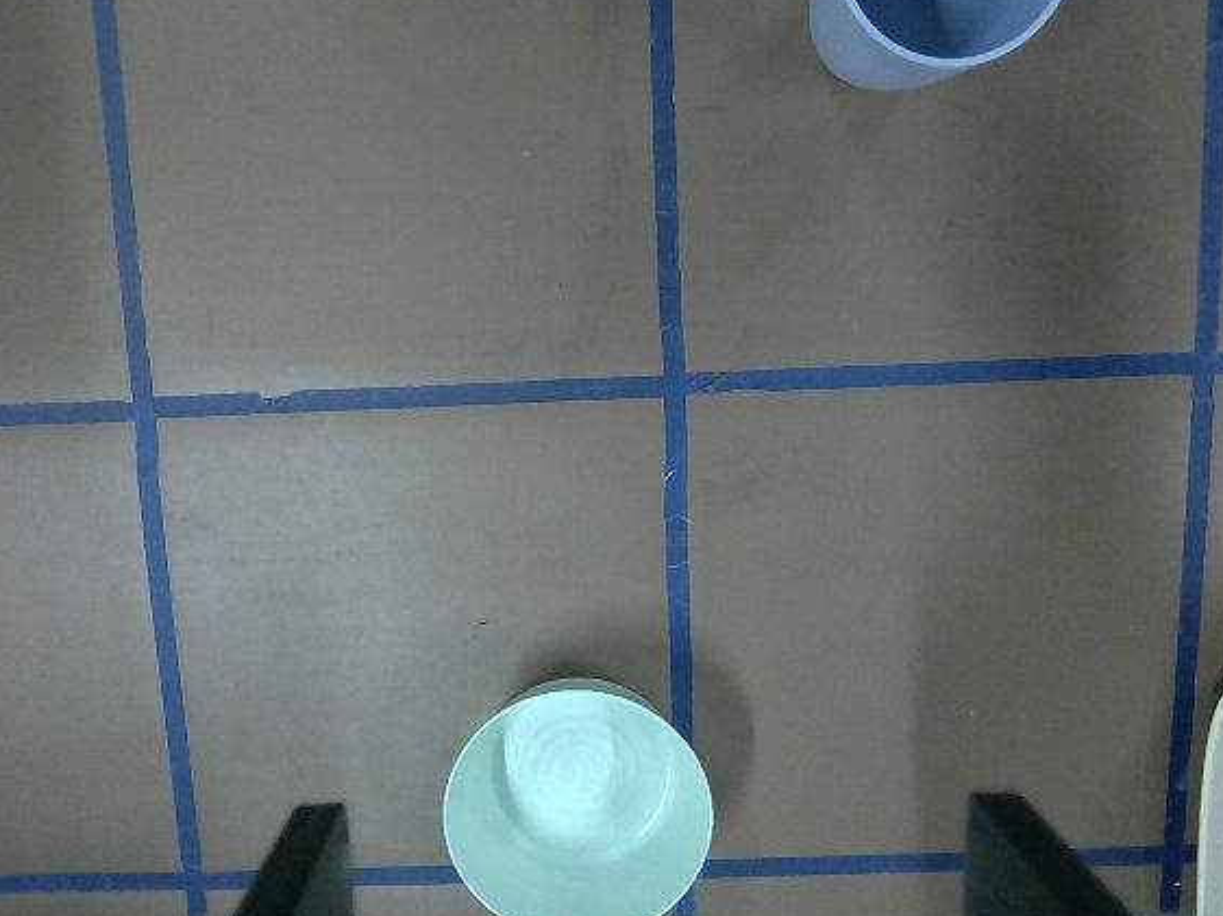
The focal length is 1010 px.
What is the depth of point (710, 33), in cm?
43.2
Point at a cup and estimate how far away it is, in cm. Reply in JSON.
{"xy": [579, 799], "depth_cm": 48.9}
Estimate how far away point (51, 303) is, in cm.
46.0
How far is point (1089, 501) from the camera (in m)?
0.460
